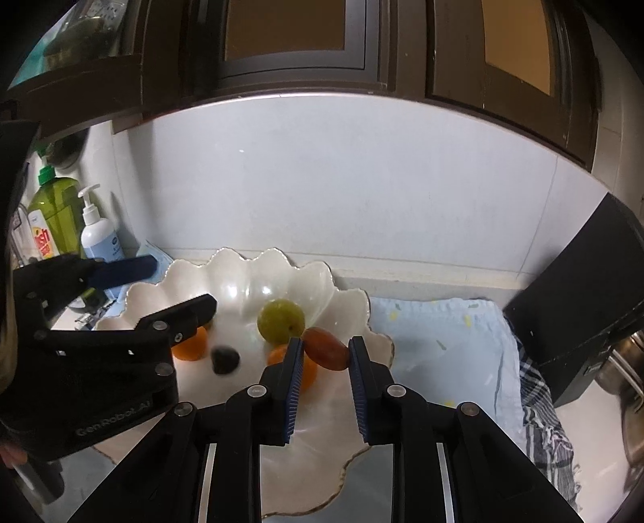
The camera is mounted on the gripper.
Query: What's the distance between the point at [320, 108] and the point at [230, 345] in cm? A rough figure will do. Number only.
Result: 26
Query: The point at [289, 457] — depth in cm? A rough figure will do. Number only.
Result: 15
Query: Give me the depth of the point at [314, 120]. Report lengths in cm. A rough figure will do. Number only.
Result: 21
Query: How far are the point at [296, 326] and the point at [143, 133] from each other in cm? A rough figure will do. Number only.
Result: 31
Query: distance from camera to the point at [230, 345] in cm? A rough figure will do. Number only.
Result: 25
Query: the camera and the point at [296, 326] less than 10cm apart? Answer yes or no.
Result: no
